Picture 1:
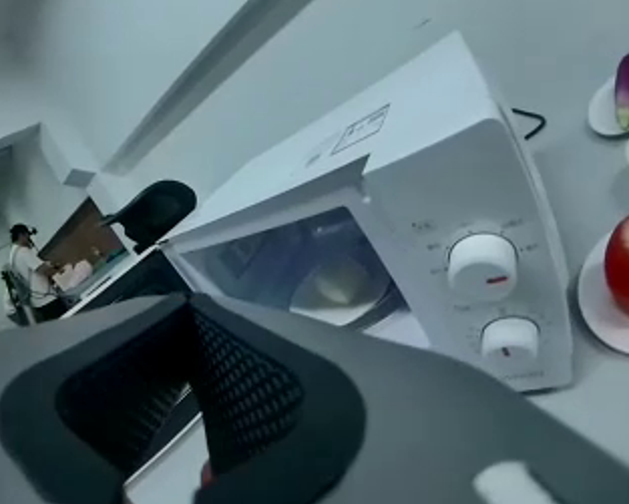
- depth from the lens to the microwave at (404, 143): 0.2 m
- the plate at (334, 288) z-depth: 0.4 m
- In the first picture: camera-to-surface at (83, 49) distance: 1.2 m
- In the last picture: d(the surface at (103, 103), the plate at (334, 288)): 2.0 m
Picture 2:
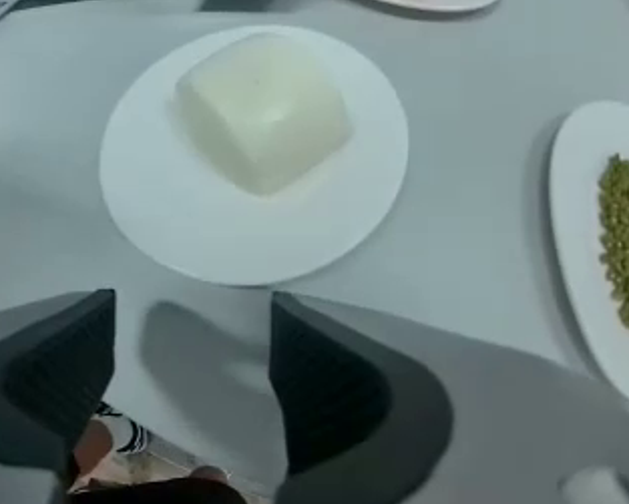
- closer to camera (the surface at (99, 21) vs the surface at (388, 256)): the surface at (388, 256)
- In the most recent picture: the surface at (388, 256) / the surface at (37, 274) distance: 0.2 m
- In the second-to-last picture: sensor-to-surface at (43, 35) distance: 1.2 m
